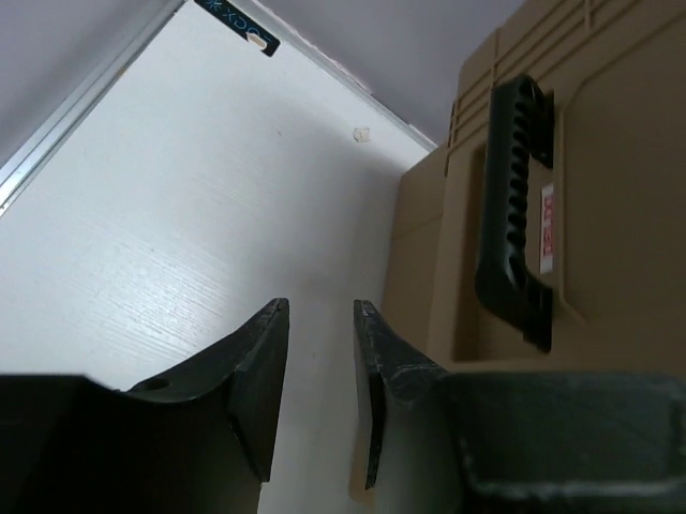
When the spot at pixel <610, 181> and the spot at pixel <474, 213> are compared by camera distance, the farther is the spot at pixel <474, 213>.
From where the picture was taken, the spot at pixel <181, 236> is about 430 millimeters away.
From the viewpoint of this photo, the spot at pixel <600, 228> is 216 millimeters away.
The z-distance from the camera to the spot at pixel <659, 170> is 199 millimeters.
